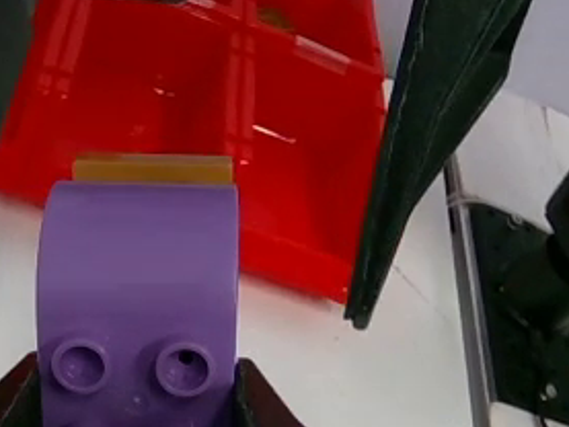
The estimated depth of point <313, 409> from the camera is 51.8 cm.
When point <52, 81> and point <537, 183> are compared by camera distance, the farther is point <537, 183>.
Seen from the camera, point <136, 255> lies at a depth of 12.5 cm.
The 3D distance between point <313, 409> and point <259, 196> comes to 17.2 cm.
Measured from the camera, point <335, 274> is 54.7 cm away.
